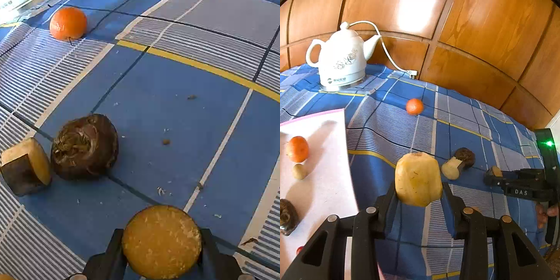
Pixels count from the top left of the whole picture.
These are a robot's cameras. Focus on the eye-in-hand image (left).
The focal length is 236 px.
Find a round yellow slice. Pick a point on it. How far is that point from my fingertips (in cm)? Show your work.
Where the fingertips would meet: pixel (163, 237), depth ≈ 12.9 cm
Round yellow slice: pixel (161, 242), depth ≈ 10.0 cm
Ahead = object depth − fingertip depth = 10.0 − 12.9 = -2.9 cm
Right of the fingertips ≈ -0.1 cm
Down from the fingertips ≈ -0.6 cm
Distance = √(ahead² + right² + down²) = √((-2.9)² + (-0.1)² + (-0.6)²) = 3.0 cm
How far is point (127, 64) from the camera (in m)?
0.181
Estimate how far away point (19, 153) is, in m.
0.124
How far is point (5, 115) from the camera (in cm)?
17.9
